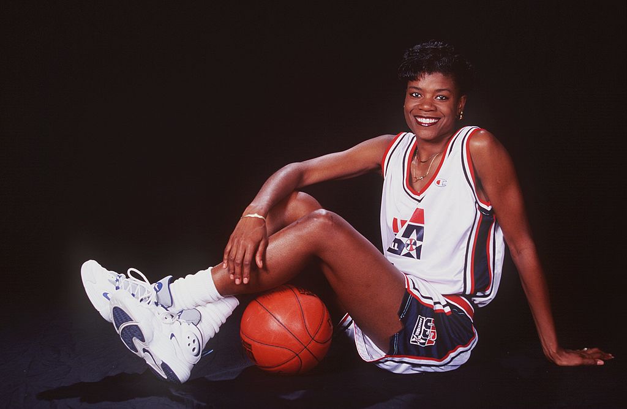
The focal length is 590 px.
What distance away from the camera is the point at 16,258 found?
11.0ft

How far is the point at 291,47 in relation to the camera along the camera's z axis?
3.33m

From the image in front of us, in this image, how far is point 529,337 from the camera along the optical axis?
8.04 ft

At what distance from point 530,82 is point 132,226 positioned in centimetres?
249

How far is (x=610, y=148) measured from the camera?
314cm

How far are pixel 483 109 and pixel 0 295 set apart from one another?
2.62 meters

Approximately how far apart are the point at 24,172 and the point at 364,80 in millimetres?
2156

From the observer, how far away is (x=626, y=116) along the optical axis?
3.11 m

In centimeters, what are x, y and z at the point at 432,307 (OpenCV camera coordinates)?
(41, 35, 204)

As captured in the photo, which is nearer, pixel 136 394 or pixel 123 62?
pixel 136 394

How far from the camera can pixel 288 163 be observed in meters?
3.49

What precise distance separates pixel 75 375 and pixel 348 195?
1.83m

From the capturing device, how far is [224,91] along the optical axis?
3.47 m

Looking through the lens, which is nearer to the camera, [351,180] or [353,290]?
[353,290]

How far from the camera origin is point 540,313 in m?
2.01

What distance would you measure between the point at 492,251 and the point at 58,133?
276 cm

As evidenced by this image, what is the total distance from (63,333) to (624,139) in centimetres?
291

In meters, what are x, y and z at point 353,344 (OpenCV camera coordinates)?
(0.16, 0.57, 2.41)

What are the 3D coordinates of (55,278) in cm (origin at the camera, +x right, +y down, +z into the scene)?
(-137, 39, 314)

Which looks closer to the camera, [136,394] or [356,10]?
[136,394]

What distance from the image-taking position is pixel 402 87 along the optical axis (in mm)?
3266
